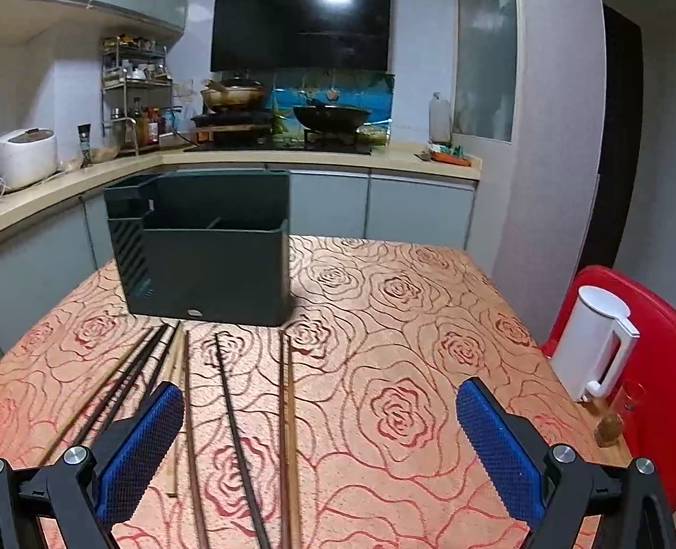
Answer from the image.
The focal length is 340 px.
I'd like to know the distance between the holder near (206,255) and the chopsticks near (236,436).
0.188m.
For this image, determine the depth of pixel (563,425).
0.247m.
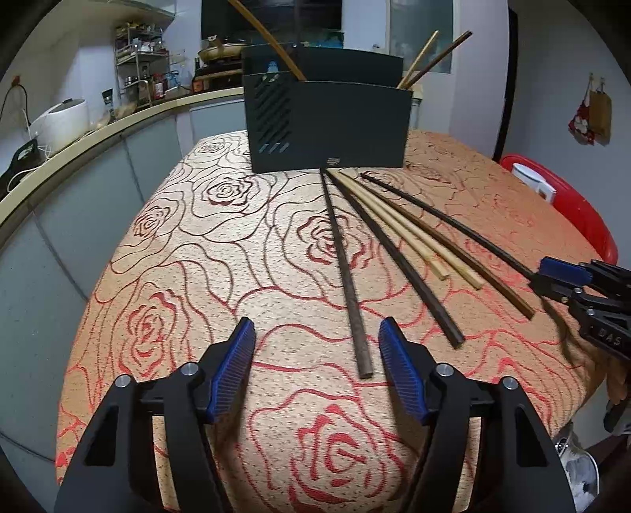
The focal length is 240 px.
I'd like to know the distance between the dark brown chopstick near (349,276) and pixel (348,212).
0.082m.
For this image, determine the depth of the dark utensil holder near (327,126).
0.258m.
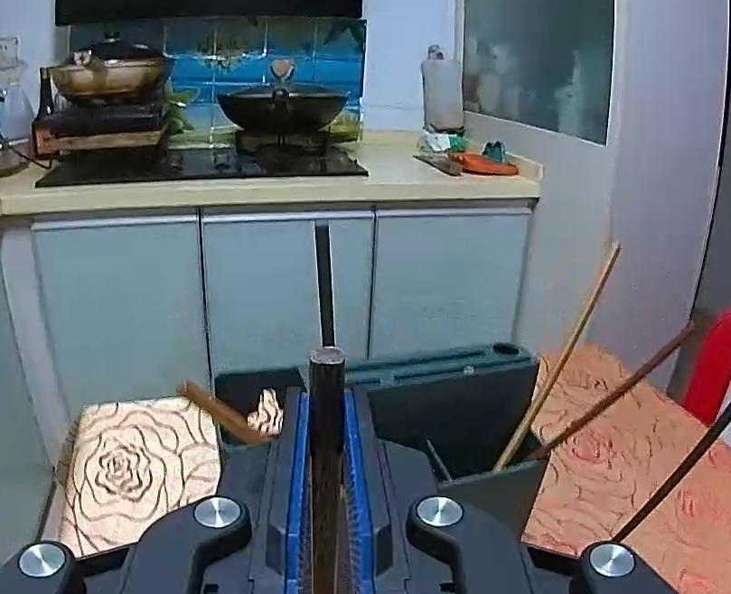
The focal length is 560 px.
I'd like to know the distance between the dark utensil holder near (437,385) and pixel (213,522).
0.273m.
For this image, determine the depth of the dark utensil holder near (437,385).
0.340m.
